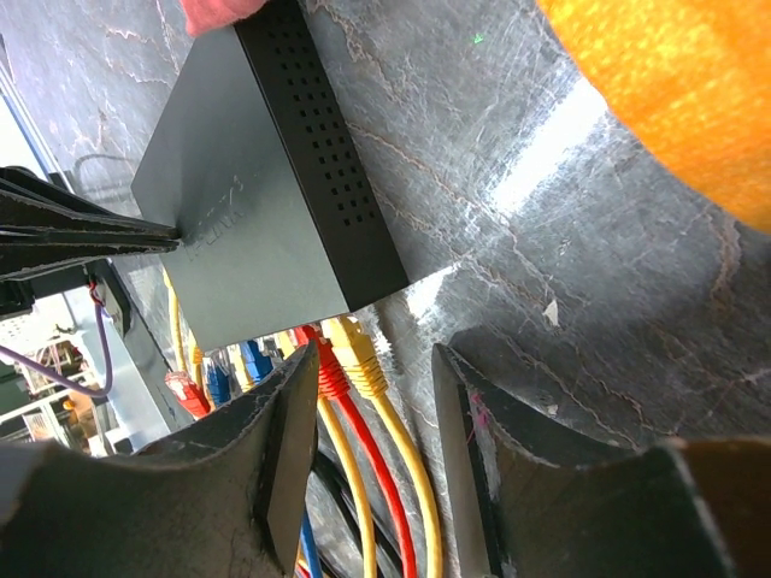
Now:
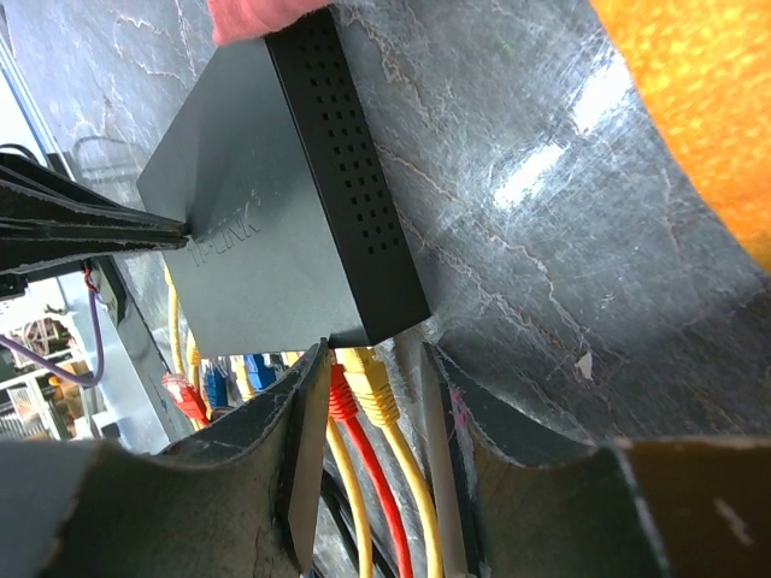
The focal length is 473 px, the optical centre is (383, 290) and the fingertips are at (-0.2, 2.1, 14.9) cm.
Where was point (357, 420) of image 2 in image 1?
[350, 398]
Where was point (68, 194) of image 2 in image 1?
[65, 204]
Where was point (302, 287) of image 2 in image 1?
[286, 265]
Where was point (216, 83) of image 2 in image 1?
[194, 77]
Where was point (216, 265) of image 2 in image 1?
[207, 257]
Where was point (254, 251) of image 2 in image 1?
[241, 236]
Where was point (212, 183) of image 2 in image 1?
[197, 176]
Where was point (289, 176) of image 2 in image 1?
[266, 158]
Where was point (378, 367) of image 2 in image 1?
[364, 341]
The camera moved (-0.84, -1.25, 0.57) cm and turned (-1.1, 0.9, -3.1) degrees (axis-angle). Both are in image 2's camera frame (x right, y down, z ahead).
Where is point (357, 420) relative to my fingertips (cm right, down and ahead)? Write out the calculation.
Same point in image 1: (350, 398)
Lens distortion: small
Without the rotation = (350, 398) rotated by (1.1, -0.9, 3.1) degrees = (337, 386)
Disparity in y = 386 - 420 = -34 px
Pixels from centre = 386 - 290 = 96 px
Depth = (focal length * move down - pixels from centre * move ahead) / disparity = (473 * (-1.25) - 96 * 0.57) / (-34) = (-591.25 - 54.72) / (-34) = -645.97 / (-34) = 19.0 cm
Right of the camera = (x - centre x) * depth / focal length = (357 - 383) * 19.0 / 473 = -1.0 cm
Down from the camera = (y - centre y) * depth / focal length = (420 - 290) * 19.0 / 473 = 5.2 cm
Offset = (right, down, depth) - fingertips = (-1.0, 5.2, 19.0) - (-0.2, 2.1, 14.9) = (-0.8, 3.1, 4.1) cm
Is that point where the fingertips would close? no
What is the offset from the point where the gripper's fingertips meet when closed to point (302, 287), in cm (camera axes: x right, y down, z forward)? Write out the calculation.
Same point in image 1: (286, 265)
Lens distortion: small
Without the rotation = (286, 265) rotated by (1.1, -0.9, 3.1) degrees = (280, 250)
Disparity in y = 250 - 287 = -37 px
Pixels from centre = 250 - 290 = -40 px
Depth = (focal length * move down - pixels from centre * move ahead) / disparity = (473 * (-1.25) - (-40) * 0.57) / (-37) = (-591.25 - (-22.8)) / (-37) = -568.45 / (-37) = 15.4 cm
Right of the camera = (x - centre x) * depth / focal length = (302 - 383) * 15.4 / 473 = -2.6 cm
Down from the camera = (y - centre y) * depth / focal length = (287 - 290) * 15.4 / 473 = -0.1 cm
Offset = (right, down, depth) - fingertips = (-2.6, -0.1, 15.4) - (-0.2, 2.1, 14.9) = (-2.4, -2.2, 0.5) cm
Is that point where the fingertips would close? no
